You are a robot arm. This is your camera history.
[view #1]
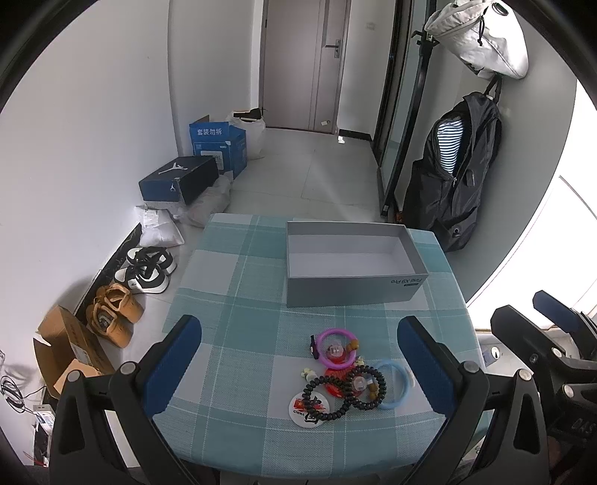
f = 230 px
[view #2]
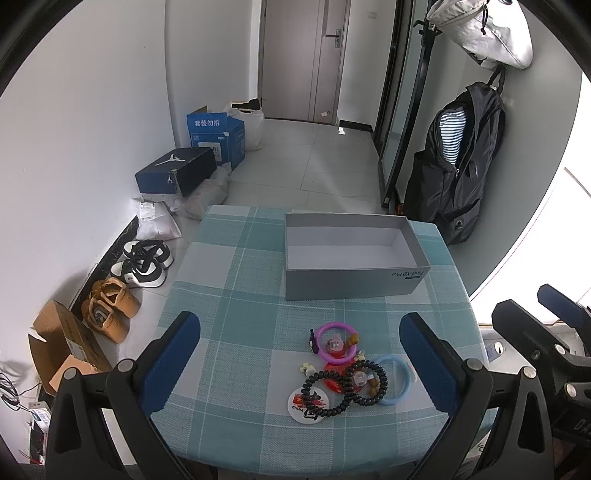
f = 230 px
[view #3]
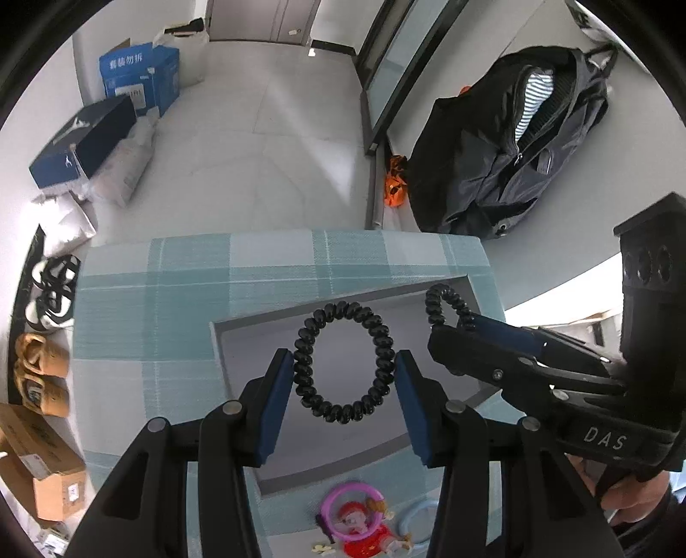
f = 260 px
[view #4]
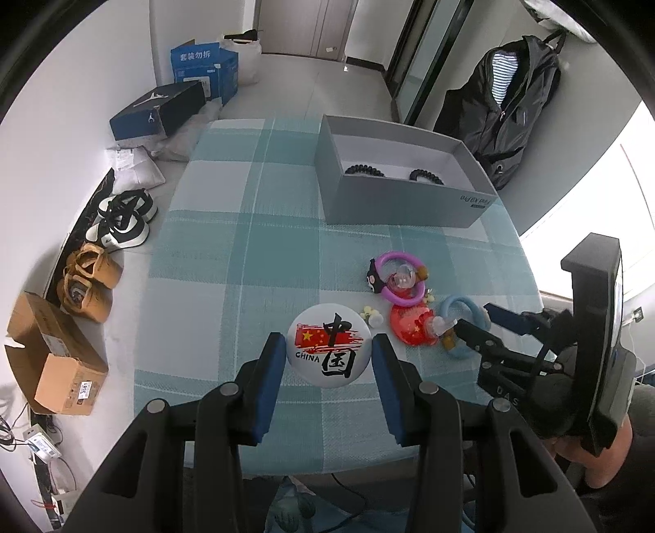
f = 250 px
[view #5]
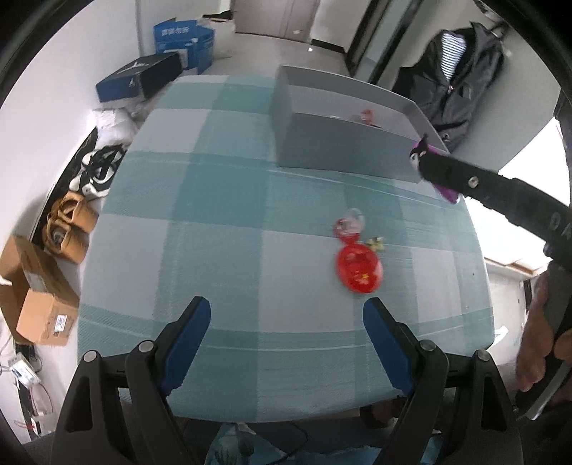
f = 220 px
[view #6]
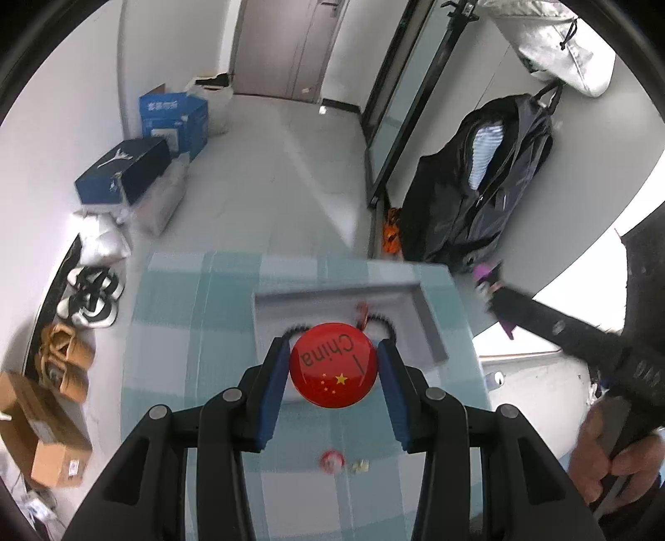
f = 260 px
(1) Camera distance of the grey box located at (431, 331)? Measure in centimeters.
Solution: 25.9cm
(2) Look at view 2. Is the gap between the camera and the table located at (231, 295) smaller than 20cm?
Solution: No
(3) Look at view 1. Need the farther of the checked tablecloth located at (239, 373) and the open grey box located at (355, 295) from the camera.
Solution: The open grey box
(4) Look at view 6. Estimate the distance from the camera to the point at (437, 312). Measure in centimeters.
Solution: 34.0cm
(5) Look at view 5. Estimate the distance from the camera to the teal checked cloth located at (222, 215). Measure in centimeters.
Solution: 16.5cm
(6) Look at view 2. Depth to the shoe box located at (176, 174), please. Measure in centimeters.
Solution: 84.1cm
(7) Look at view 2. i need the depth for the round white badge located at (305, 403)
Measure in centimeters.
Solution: 19.1cm
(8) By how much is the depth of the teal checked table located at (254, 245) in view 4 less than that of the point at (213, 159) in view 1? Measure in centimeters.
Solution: 84.9cm
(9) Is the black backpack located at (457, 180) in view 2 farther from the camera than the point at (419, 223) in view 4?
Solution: Yes
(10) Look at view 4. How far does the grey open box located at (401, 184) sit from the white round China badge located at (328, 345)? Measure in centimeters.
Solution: 14.5cm
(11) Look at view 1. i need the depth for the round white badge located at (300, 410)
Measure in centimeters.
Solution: 19.9cm
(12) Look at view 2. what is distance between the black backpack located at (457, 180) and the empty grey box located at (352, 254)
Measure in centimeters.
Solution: 34.3cm
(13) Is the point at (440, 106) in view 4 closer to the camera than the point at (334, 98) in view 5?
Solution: No
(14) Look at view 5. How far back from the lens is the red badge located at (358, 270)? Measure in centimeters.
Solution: 16.5cm
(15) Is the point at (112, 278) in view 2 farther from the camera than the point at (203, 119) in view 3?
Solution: No
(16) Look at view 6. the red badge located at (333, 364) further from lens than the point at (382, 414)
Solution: No
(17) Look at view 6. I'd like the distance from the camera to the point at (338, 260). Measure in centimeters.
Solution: 34.4cm
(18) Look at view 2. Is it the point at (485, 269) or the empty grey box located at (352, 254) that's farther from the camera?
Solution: The point at (485, 269)
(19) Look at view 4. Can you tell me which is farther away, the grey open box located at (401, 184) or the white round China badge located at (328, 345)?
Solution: The grey open box
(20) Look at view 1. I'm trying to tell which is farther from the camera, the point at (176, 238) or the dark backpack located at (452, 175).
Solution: The point at (176, 238)
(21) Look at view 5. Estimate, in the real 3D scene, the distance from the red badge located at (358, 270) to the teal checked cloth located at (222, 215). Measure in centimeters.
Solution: 11.5cm
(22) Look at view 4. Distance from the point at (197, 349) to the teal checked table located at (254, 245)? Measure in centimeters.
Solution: 9.8cm
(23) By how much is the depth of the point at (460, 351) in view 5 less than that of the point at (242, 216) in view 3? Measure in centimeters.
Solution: 54.0cm
